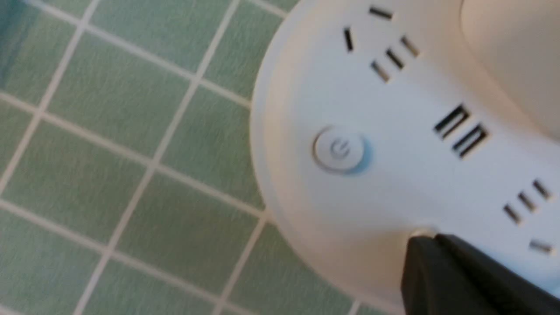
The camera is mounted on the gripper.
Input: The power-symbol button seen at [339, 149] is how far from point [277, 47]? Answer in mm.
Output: 38 millimeters
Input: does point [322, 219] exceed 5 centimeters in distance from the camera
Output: Yep
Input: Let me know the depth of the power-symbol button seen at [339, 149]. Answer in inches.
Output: 4.9 inches
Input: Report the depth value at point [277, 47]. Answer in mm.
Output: 127 millimeters
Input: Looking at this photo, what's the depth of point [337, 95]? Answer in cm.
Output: 12.5 centimeters
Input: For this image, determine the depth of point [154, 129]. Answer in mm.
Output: 153 millimeters
